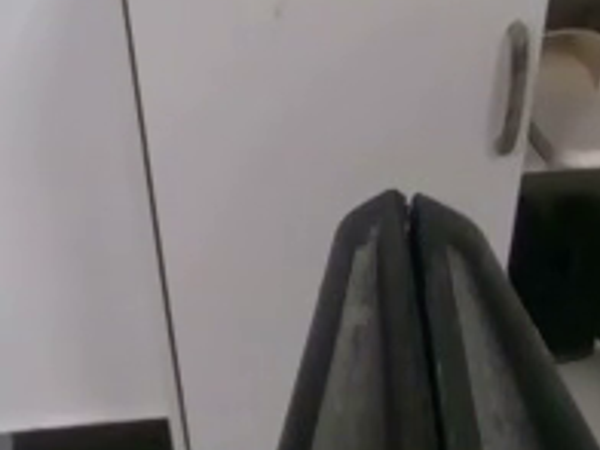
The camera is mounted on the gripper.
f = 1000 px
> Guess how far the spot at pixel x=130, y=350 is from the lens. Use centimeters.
114 centimeters.
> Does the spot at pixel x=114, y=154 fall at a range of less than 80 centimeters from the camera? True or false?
False.
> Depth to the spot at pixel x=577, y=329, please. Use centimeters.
92 centimeters.
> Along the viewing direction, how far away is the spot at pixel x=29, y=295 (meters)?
1.08 meters.
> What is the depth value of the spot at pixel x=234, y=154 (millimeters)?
695 millimeters.
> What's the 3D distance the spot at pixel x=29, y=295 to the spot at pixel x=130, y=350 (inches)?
5 inches.
